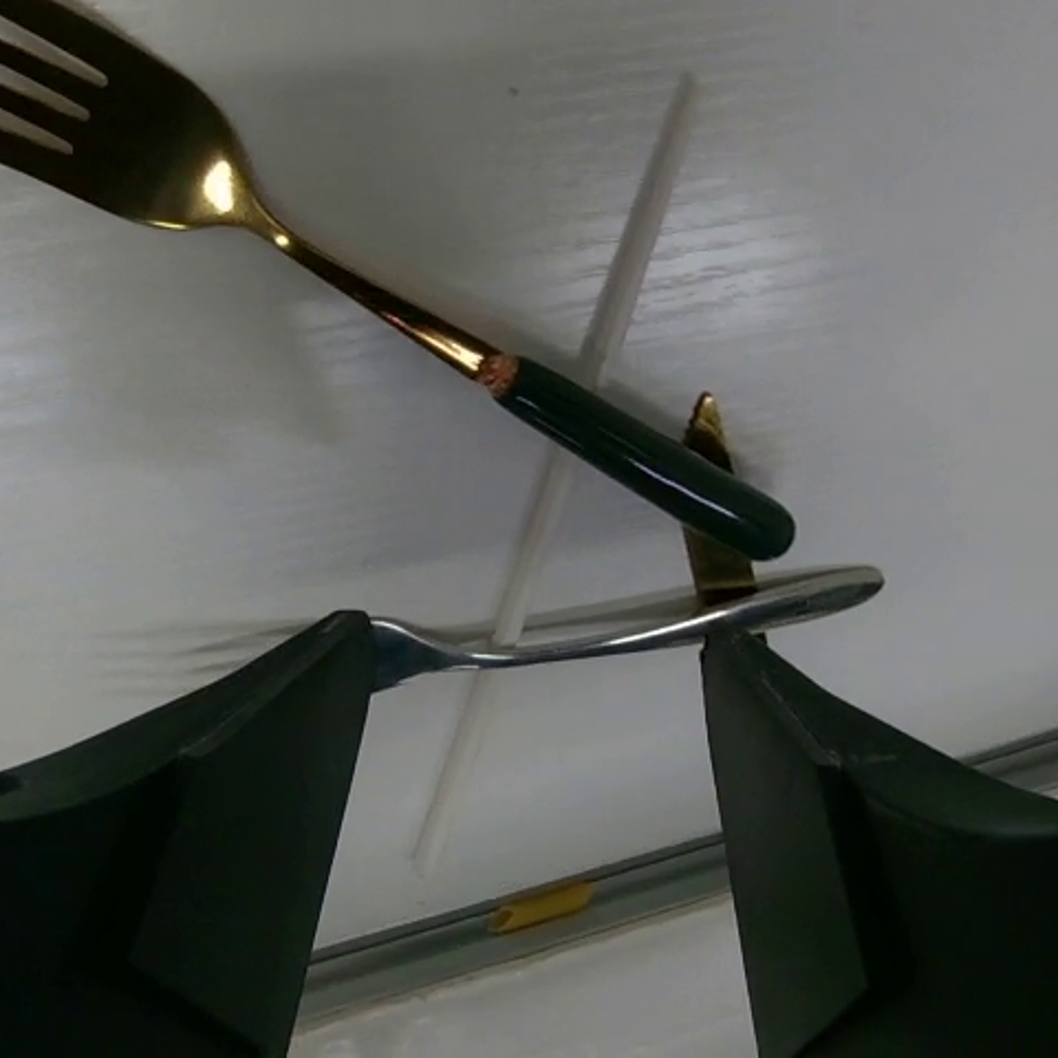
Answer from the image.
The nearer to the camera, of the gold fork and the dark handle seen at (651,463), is the gold fork.
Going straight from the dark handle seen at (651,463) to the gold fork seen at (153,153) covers 4 inches.
